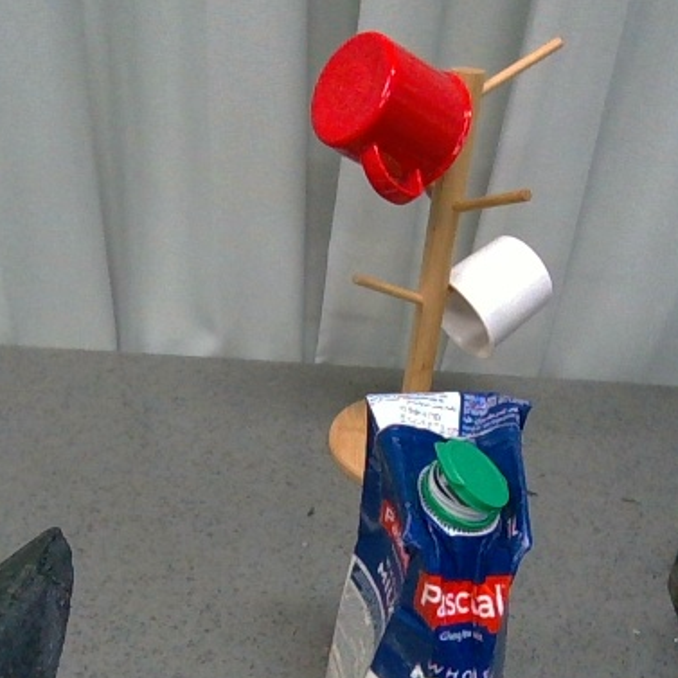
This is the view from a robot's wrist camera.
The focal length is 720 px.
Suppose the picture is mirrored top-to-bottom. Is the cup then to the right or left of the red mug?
right

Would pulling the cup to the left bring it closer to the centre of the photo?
yes

